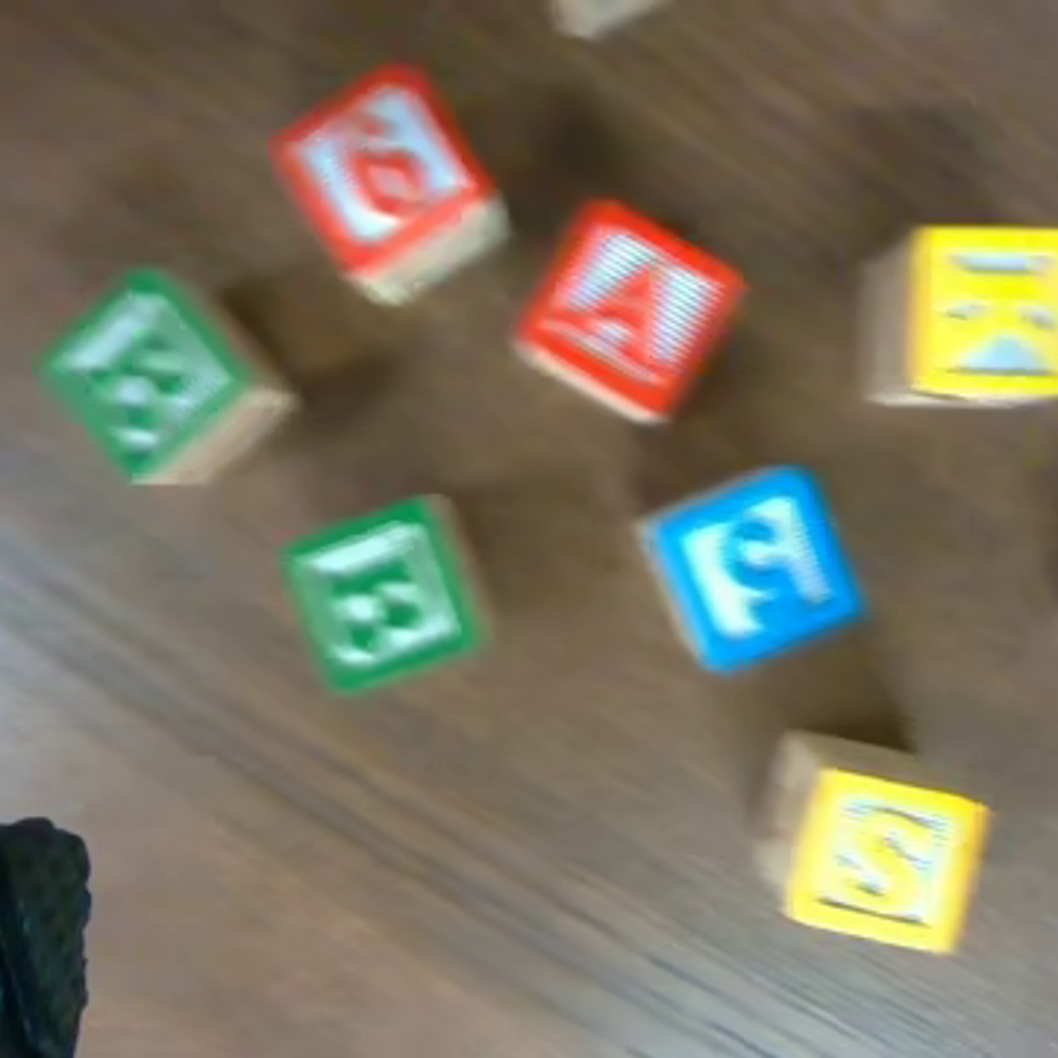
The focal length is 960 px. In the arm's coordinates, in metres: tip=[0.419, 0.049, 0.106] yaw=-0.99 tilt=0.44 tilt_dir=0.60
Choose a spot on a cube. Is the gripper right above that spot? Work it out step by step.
Cube: at (627, 310)
Where the gripper would land: (556, 675)
Gap right in the picture ~ 0.013 m
Gap up in the picture ~ 0.073 m
Picture right, in the arm's axes = (cos(yaw), sin(yaw)) = (cos(-0.99), sin(-0.99)) = (0.549, -0.836)
Picture up, in the arm's axes = (-sin(yaw), cos(yaw)) = (0.836, 0.549)
Move = gap right * picture right + gap up * picture up = 0.013 * (0.549, -0.836) + 0.073 * (0.836, 0.549) = (0.068, 0.029) m
Goal = tip + move = (0.419, 0.049) + (0.068, 0.029) = (0.487, 0.078) m
Length of the move = sqrt(0.068**2 + 0.029**2) = 0.074 m
Lined up (within 0.02 m)? 0.074 >= 0.02, so no
